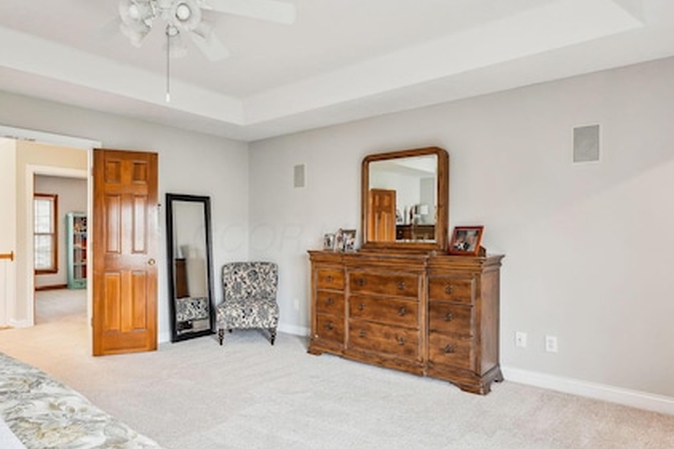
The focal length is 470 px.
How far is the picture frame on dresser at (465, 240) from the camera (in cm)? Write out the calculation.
Opposite edges: (449, 240), (481, 240)
Real span ≈ 27.5 cm
Span in pixels = 481 - 449 = 32 px
Depth = focal length * real span / span in pixels = 470 * 27.5 / 32 = 403.9 cm
